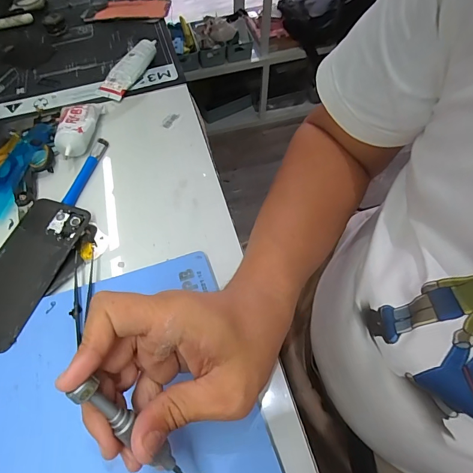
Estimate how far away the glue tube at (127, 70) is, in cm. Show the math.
Edges: (155, 40), (104, 96)
Real size ≈ 11.0 cm
Apparent size = √((155 - 104)² + (96 - 40)²) = 76 px
Focal length ≈ 360 px
Distance = focal length · real size / apparent size = 360 · 11.0 / 76 = 52.1 cm
